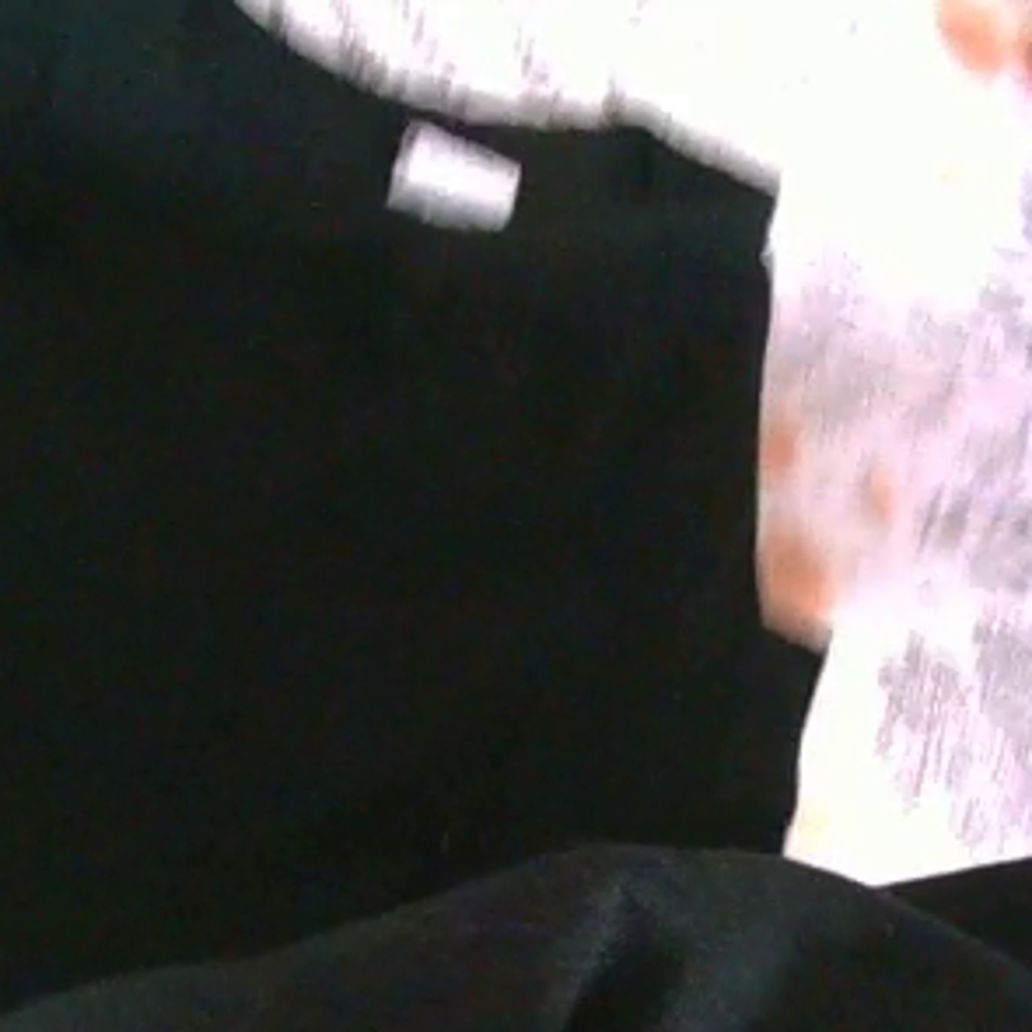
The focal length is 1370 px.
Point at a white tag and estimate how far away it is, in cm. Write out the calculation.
Location: (456, 180)
Edges: (395, 160), (513, 204)
Size in pixels = √((513 − 395)² + (204 − 160)²) = 126 px
Real size ≈ 3.3 cm
Distance = focal length × real size / size in pixels = 1370 × 3.3 / 126 = 35.9 cm
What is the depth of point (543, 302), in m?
0.339
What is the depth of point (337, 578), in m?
0.294
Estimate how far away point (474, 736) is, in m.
0.304
